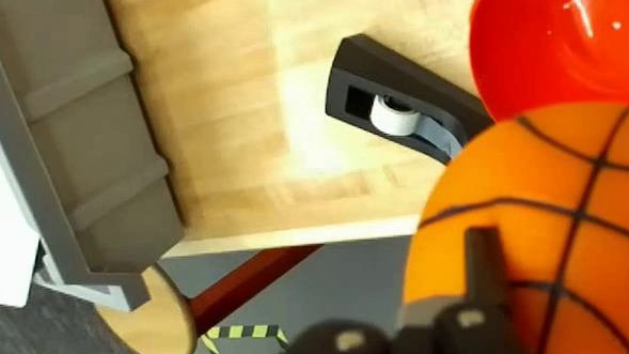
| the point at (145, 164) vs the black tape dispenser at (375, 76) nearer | the black tape dispenser at (375, 76) |
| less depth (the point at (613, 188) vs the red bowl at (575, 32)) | the point at (613, 188) |
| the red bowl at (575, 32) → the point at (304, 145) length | 31.4 centimetres |
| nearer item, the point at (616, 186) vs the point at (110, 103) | the point at (616, 186) |
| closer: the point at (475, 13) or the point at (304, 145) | the point at (475, 13) |
